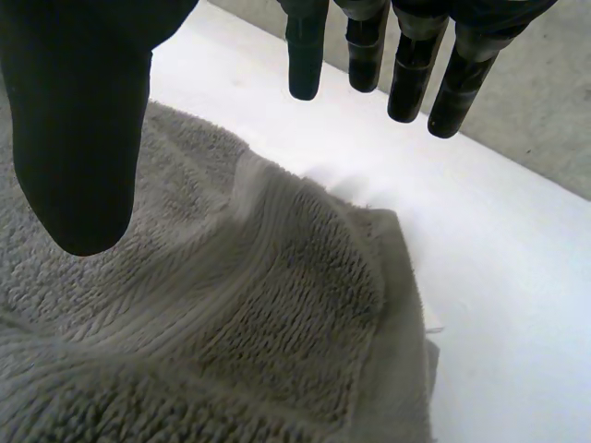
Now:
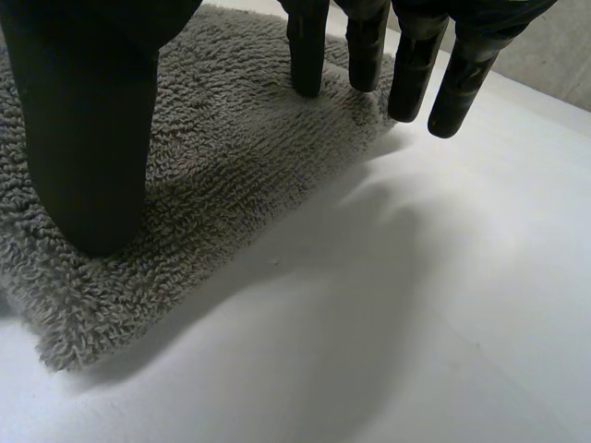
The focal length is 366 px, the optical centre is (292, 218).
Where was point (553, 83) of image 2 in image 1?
[276, 24]
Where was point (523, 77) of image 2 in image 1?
[254, 18]
